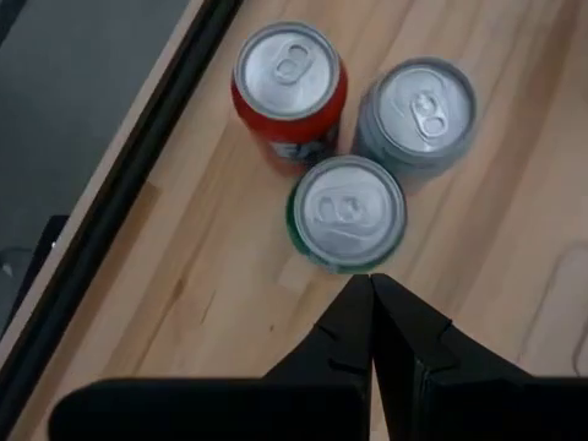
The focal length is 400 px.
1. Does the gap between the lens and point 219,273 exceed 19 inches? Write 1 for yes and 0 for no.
0
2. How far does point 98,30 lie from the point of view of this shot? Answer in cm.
129.4
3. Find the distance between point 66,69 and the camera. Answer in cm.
129.1
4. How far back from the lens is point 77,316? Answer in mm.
324
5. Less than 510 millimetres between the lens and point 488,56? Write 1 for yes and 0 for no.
1
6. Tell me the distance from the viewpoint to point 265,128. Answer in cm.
21.0
